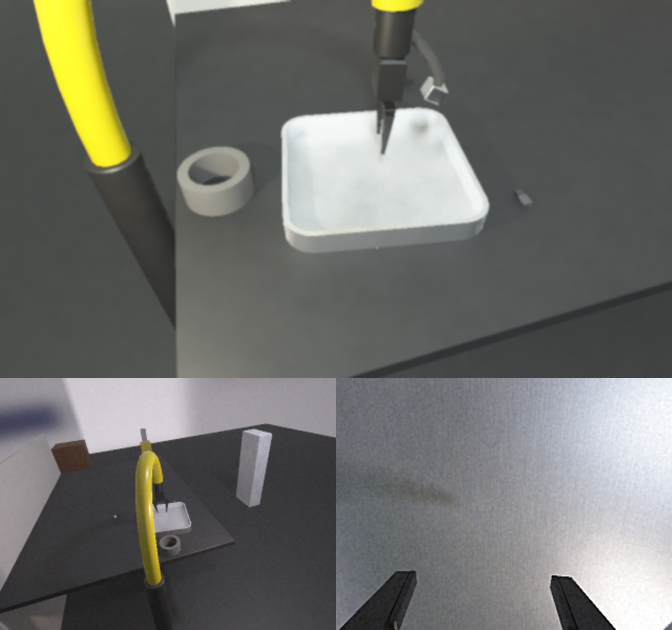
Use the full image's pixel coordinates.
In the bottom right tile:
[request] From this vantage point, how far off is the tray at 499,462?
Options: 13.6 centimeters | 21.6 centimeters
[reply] 13.6 centimeters
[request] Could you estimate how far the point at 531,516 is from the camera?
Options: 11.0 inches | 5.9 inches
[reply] 5.9 inches
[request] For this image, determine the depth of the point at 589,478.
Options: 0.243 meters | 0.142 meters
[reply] 0.142 meters
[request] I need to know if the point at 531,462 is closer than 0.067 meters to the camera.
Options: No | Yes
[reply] No
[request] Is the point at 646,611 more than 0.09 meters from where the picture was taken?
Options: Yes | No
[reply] Yes
